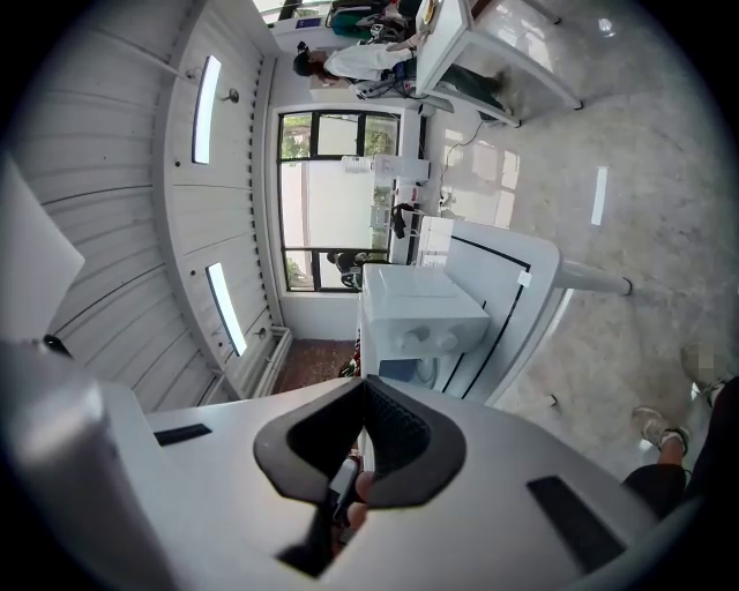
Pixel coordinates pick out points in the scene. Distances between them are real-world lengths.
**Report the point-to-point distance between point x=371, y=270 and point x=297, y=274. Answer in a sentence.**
Taking depth into account, point x=371, y=270 and point x=297, y=274 are 3.58 m apart.

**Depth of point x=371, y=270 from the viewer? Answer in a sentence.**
Point x=371, y=270 has a depth from the camera of 0.50 m.

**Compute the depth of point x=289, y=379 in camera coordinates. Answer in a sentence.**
The depth of point x=289, y=379 is 3.03 m.

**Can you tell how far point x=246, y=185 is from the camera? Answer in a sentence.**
Point x=246, y=185 is at a depth of 2.27 m.

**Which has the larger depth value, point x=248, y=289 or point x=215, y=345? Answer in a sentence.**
Of the pair point x=248, y=289 and point x=215, y=345, the one farther out is point x=248, y=289.

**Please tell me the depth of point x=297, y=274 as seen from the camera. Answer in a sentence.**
Looking through the camera, point x=297, y=274 is about 3.68 m away.

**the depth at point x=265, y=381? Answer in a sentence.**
Seen from the camera, point x=265, y=381 lies at a depth of 2.49 m.

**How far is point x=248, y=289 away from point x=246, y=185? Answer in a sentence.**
The actual distance between point x=248, y=289 and point x=246, y=185 is close to 1.79 m.

